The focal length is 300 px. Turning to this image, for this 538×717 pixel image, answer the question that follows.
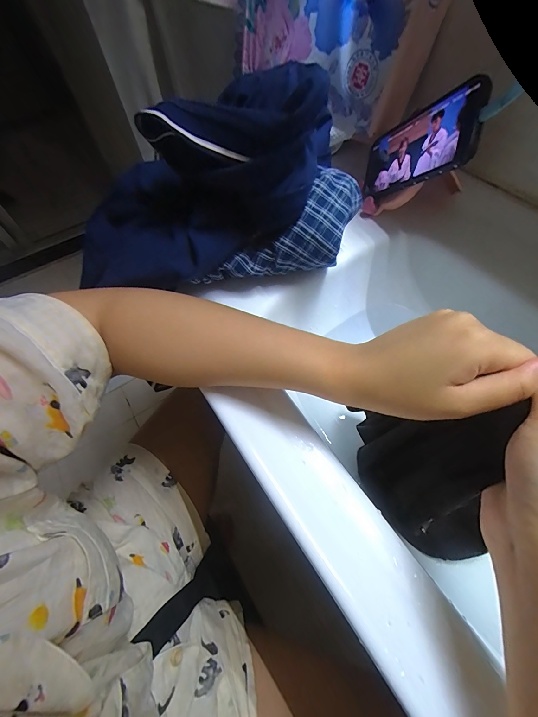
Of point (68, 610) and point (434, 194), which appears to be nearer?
point (68, 610)

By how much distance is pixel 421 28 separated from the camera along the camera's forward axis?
31.3cm

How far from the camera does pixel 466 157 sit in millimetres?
282

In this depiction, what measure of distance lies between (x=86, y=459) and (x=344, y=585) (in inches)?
46.41

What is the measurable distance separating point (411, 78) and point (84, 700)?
2.116 ft

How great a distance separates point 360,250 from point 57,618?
1.469 ft

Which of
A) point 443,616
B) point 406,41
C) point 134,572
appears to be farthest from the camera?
point 134,572

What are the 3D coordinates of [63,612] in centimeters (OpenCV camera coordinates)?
(-14.2, 17.6, 20.4)

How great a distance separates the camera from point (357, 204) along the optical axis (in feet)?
1.050

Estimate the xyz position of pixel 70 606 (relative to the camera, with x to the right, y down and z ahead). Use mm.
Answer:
(-141, 176, 210)

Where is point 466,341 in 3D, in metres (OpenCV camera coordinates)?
(0.115, -0.010, 0.171)

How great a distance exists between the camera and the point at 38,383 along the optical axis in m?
0.207

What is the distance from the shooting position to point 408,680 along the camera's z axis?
0.550 ft

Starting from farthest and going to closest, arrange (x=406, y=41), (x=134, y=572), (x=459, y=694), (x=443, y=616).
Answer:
(x=134, y=572), (x=406, y=41), (x=443, y=616), (x=459, y=694)

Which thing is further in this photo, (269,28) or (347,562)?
(269,28)

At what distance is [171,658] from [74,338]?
355mm

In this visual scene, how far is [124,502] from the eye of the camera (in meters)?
0.466

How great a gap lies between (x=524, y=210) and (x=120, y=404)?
1.262 meters

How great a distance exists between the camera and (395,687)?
16.7cm

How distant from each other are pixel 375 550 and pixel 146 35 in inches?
41.53

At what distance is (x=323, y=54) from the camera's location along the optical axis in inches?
13.47

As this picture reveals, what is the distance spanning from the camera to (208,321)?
0.236 meters

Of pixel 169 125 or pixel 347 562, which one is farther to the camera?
pixel 169 125
